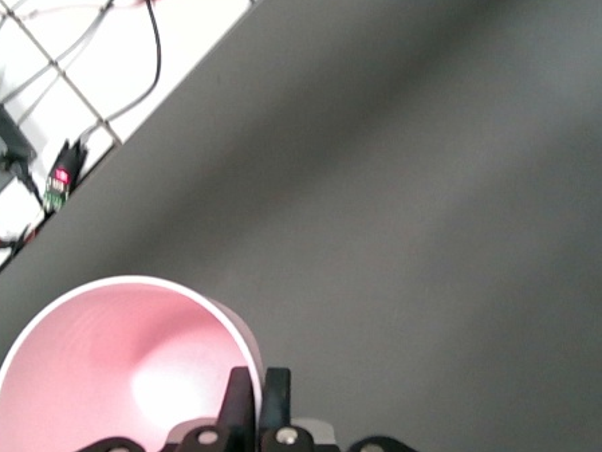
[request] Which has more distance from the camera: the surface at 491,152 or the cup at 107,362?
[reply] The surface at 491,152
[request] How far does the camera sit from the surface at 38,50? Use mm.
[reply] 660 millimeters
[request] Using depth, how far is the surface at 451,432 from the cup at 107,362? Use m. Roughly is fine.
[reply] 0.49 meters
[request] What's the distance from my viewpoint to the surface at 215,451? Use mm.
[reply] 115 millimeters
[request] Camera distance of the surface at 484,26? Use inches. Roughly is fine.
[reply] 21 inches
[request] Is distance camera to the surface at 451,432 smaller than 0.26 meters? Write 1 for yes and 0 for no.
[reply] 0
